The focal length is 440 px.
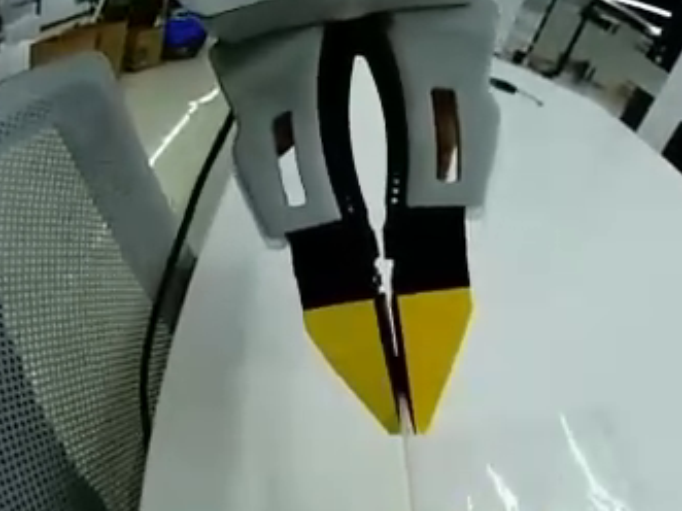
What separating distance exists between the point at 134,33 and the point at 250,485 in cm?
375.9

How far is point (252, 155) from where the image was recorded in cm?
12.7

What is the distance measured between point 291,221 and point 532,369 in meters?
0.227

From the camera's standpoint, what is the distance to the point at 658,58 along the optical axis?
2835mm

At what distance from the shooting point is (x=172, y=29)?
126.30 inches

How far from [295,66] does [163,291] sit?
21.8cm

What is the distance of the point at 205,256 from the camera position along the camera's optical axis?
300 millimetres

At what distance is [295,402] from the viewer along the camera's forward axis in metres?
0.224

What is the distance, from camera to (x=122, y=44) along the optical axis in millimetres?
2773

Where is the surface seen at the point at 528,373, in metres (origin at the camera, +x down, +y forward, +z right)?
(0.080, 0.271, 0.128)

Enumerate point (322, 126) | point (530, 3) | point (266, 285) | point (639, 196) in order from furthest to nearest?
point (530, 3) > point (639, 196) > point (266, 285) > point (322, 126)

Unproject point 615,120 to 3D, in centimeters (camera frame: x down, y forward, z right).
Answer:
(-54.5, 131.9, 95.9)

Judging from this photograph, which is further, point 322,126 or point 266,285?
point 266,285

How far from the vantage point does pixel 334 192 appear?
126 mm

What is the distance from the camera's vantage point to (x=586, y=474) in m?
0.213

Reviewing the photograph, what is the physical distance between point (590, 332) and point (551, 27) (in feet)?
19.516

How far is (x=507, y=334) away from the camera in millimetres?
298

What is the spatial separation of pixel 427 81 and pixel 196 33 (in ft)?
13.079

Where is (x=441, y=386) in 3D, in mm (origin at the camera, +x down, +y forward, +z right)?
(40, 126, 31)

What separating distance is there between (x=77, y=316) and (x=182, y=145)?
2.161 m

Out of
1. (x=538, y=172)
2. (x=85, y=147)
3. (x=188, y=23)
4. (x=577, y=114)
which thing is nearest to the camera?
(x=85, y=147)

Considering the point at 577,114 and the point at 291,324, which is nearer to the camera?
the point at 291,324

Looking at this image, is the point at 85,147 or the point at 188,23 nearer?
the point at 85,147
